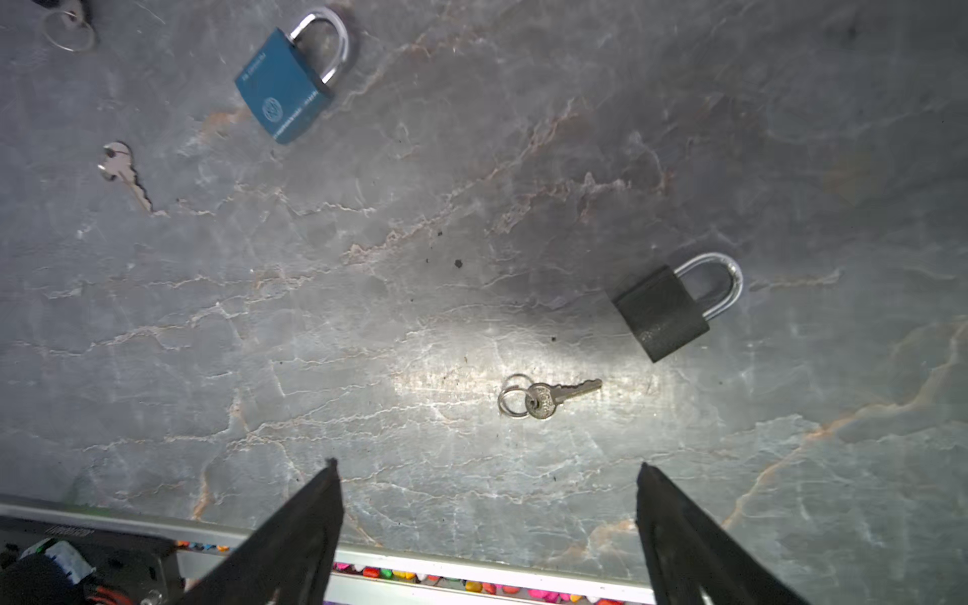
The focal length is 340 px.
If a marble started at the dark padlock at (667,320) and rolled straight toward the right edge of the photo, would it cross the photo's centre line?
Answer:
No
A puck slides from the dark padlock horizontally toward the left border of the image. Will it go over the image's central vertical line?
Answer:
Yes
